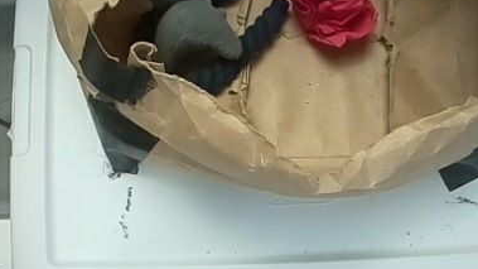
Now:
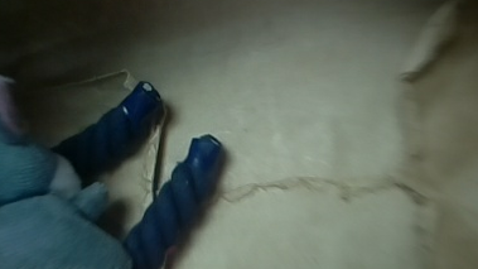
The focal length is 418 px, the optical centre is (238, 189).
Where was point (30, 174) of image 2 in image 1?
out of view
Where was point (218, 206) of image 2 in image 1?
[280, 40]
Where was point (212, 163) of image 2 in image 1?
[284, 12]
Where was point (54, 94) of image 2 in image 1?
out of view
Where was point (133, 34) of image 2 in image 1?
out of view
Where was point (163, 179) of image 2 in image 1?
[254, 17]
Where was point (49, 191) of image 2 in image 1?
[205, 1]
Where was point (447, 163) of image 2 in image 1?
[403, 32]
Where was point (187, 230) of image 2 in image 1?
[261, 50]
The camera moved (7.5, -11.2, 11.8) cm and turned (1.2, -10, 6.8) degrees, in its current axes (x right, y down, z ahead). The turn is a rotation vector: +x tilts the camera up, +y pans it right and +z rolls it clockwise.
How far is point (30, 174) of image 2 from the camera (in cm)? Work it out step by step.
In image 1: out of view, so can't triangulate
Depth ≈ 13.5 cm
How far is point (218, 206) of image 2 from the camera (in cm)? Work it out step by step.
In image 1: (280, 40)
Lens distortion: small
Corrected for the turn = (280, 40) rotated by (-1.2, 10, -6.8) degrees = (337, 37)
Parallax in y = 37 − 206 = -169 px
Pixels from centre = 37 − 189 = -152 px
Depth = (focal length × move down − pixels from centre × move ahead) / parallax = (418 × (-11.2) − (-152) × 11.8) / (-169) = (-4681.6 − (-1793.6)) / (-169) = -2888 / (-169) = 17.1 cm
